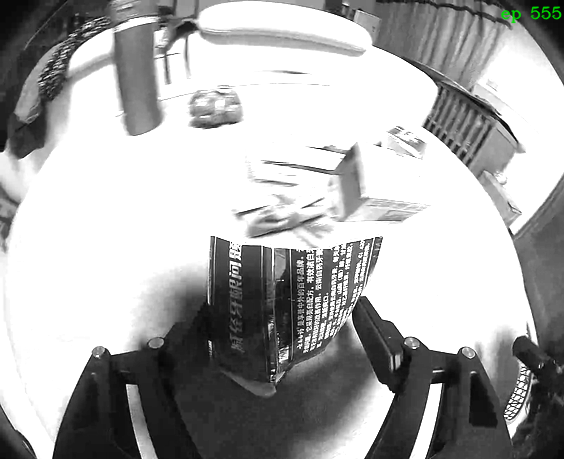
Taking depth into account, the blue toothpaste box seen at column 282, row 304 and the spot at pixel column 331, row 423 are 84 millimetres apart.
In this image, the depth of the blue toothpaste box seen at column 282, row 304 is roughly 89 millimetres.
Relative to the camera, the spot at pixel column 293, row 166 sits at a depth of 183 millimetres.
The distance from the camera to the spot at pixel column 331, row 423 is 91 millimetres.
